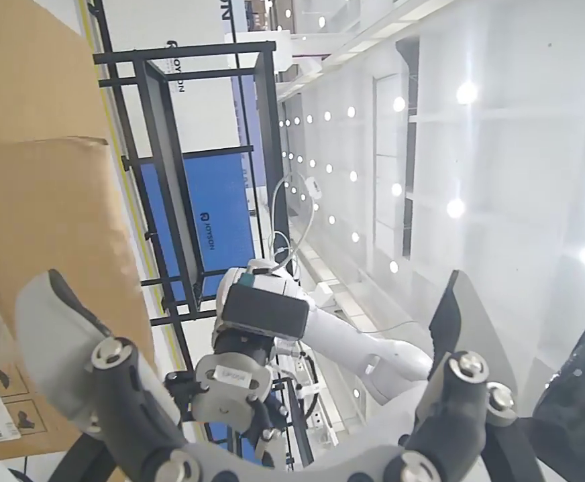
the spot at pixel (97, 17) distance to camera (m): 2.6
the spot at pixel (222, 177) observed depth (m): 3.2
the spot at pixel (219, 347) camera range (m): 0.3
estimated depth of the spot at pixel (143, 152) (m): 3.0
